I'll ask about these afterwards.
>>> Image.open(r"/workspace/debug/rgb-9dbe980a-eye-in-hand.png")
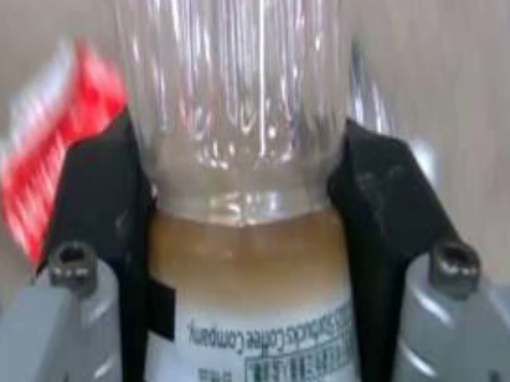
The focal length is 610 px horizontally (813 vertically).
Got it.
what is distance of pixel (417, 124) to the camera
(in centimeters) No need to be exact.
56 cm.
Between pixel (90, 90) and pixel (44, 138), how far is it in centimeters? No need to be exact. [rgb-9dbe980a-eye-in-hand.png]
6 cm.
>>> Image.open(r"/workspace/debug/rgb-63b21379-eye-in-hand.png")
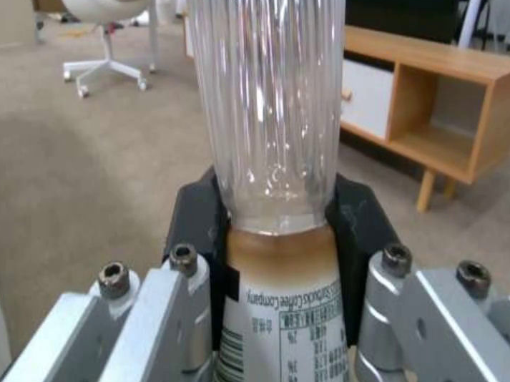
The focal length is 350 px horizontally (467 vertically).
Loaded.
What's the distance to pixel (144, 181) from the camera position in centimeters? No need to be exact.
138 cm.
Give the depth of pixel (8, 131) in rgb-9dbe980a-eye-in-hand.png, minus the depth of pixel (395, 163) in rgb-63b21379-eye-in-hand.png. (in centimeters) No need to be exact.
-100 cm.
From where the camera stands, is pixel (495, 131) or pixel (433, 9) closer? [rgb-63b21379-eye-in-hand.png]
Pixel (495, 131).
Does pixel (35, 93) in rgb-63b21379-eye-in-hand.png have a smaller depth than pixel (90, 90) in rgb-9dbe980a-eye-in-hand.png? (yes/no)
No.
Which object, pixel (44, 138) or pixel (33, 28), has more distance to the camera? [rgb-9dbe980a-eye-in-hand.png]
Pixel (33, 28).
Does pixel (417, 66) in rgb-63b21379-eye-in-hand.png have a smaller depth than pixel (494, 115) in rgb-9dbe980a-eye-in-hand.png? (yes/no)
No.
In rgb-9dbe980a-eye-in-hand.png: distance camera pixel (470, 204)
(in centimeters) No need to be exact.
54 cm.
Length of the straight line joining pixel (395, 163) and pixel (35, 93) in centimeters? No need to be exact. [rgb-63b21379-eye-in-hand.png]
209 cm.
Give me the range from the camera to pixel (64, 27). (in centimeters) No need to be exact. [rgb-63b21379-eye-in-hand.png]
379 cm.
